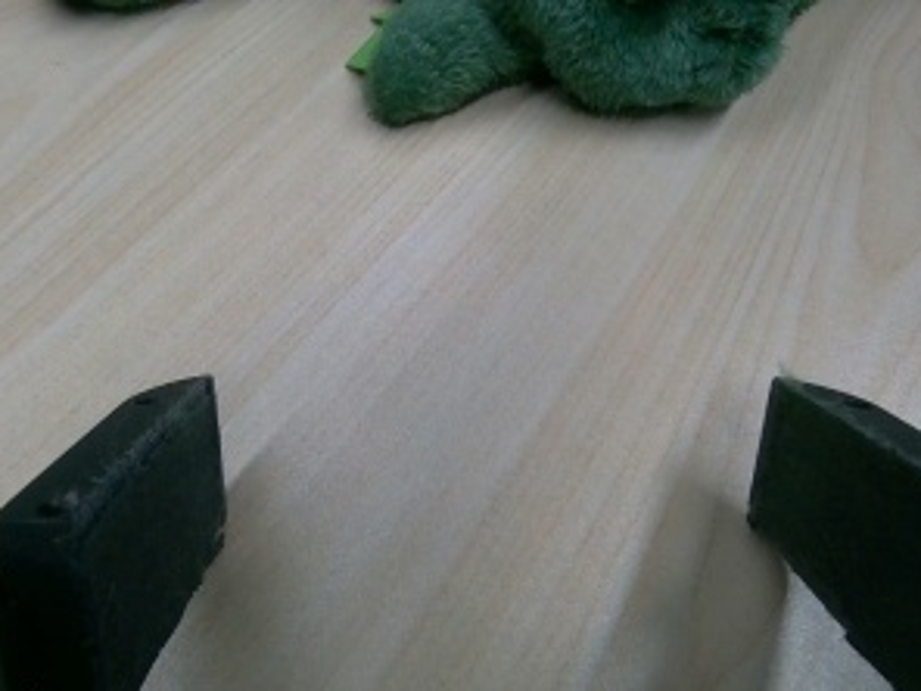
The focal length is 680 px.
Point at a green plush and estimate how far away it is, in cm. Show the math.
Pixel: (636, 54)
Edge pixels: (368, 62), (773, 62)
Apparent size = 773 - 368 = 405 px
Real size: about 8.0 cm
Depth = focal length * real size / apparent size = 680 * 8.0 / 405 = 13.4 cm
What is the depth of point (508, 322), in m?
0.120
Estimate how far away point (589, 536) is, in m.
0.103
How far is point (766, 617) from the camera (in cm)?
9.7
